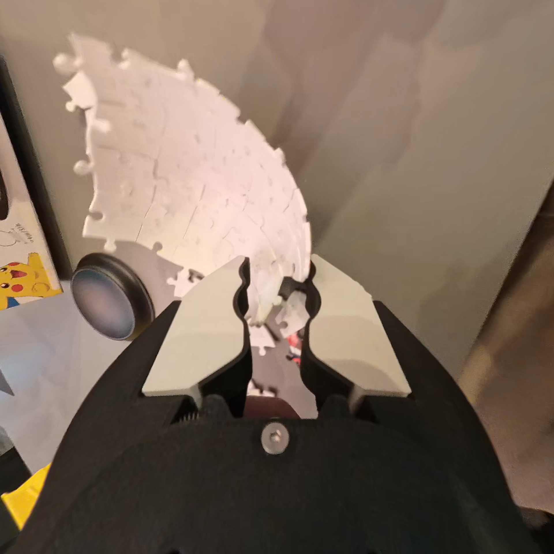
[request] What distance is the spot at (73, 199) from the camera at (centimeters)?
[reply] 18.9
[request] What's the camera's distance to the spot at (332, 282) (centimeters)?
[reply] 10.3
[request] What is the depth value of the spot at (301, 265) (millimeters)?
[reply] 98
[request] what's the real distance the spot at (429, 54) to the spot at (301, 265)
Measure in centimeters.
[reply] 10.3
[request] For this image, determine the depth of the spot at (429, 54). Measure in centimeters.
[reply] 9.7
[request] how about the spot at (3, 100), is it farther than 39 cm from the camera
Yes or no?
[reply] No
